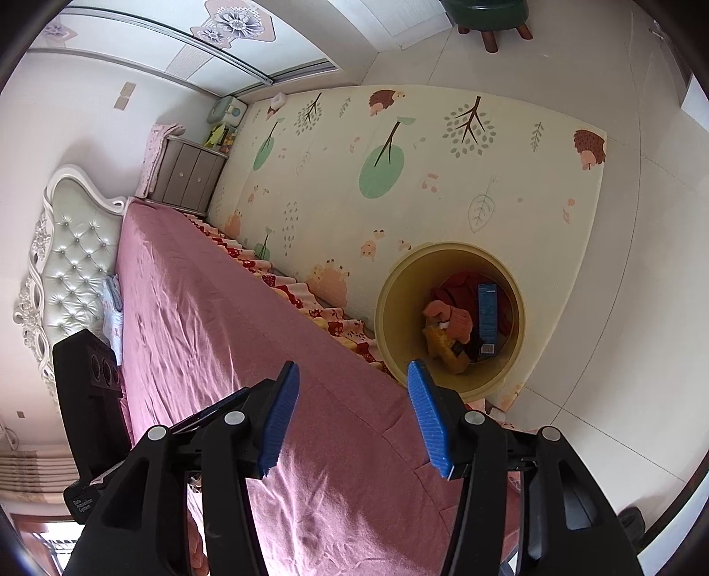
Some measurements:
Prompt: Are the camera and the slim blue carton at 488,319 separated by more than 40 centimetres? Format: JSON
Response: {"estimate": true}

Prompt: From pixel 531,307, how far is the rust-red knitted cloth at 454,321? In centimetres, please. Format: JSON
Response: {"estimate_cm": 22.1}

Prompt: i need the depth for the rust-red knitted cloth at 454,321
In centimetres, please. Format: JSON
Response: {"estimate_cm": 61.1}

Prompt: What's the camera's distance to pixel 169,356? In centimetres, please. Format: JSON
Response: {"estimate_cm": 56.2}

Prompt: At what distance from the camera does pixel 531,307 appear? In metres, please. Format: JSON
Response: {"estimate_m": 0.588}

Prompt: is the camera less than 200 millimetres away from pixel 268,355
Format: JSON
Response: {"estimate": false}

